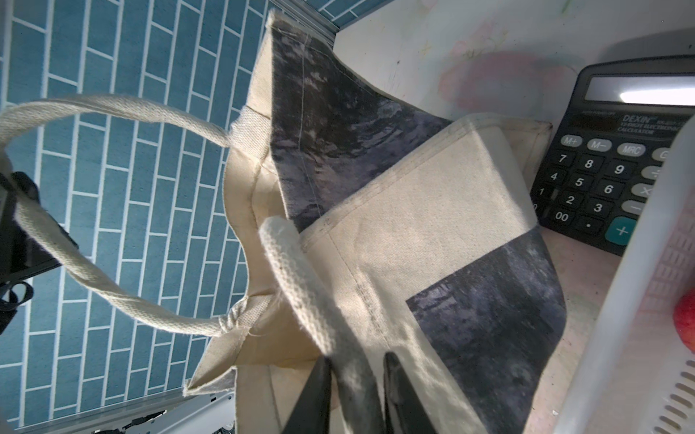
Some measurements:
Report the depth value at the point at <219, 34>. 559 mm.
what's the real distance the point at <219, 34> to the black calculator at <609, 169> 731 mm.
Depth to the black calculator at <609, 169>, please. 224 mm.
How far into the scene is the point at <221, 409>, counting from the camera? 407 mm.
Give the depth of the point at <141, 288> relative to the camera. 585 mm.
How far are the point at <221, 409> and the point at <141, 288> from each other? 369 mm.
